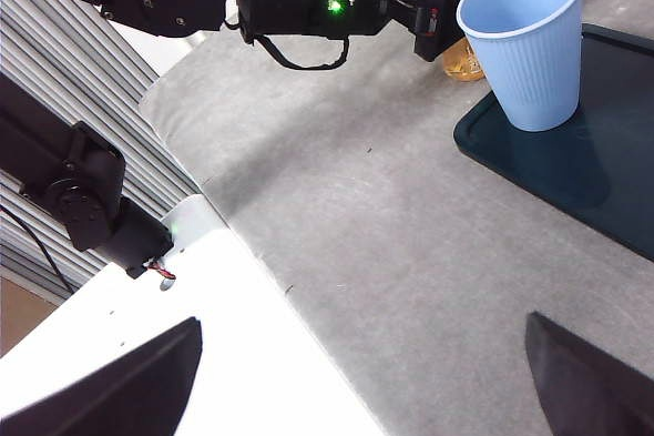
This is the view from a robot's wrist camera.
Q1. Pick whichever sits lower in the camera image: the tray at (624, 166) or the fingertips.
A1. the fingertips

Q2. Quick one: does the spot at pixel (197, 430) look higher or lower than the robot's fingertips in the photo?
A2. lower

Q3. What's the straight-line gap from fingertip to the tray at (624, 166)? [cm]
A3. 30.1

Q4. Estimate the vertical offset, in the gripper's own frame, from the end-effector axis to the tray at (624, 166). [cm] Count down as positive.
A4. 2.8

